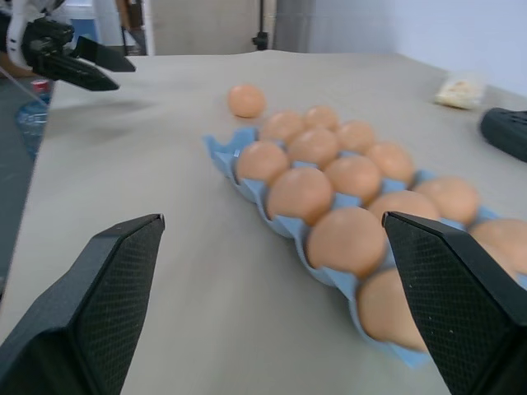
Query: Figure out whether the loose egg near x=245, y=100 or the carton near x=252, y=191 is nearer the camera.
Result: carton
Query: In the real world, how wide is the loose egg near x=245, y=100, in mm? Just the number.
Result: 50
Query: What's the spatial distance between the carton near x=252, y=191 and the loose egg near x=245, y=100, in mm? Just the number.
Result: 204
